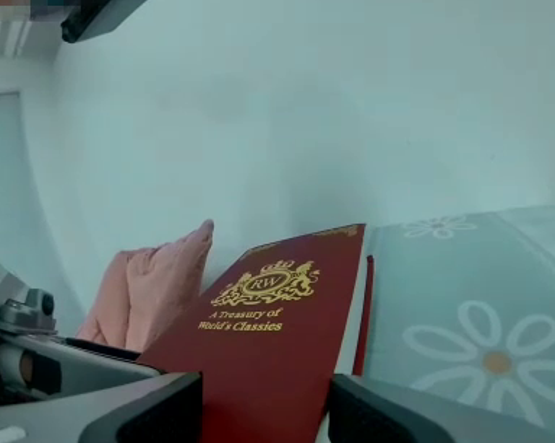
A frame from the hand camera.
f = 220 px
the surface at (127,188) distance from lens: 93 cm
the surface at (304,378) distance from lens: 8 cm
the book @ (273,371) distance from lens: 9 cm
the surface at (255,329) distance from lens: 11 cm
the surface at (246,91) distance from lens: 62 cm
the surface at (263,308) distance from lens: 13 cm
